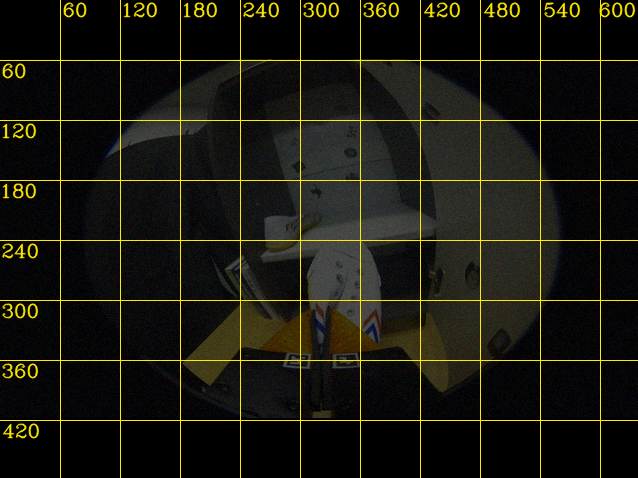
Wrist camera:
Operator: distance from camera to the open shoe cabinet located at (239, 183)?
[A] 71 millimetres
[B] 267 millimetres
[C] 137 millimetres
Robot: B
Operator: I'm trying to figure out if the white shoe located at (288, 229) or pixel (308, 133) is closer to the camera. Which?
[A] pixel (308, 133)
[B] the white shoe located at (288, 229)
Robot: B
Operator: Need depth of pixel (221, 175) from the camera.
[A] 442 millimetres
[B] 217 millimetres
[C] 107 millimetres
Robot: B
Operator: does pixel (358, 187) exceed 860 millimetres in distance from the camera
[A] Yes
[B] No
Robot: B
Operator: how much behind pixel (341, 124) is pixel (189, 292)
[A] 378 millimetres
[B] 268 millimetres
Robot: B
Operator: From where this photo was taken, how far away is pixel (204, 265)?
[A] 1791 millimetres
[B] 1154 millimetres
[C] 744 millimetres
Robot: C
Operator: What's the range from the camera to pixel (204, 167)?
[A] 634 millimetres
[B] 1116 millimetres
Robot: A
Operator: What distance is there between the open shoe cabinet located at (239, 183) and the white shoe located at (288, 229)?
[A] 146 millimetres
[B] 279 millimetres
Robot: A
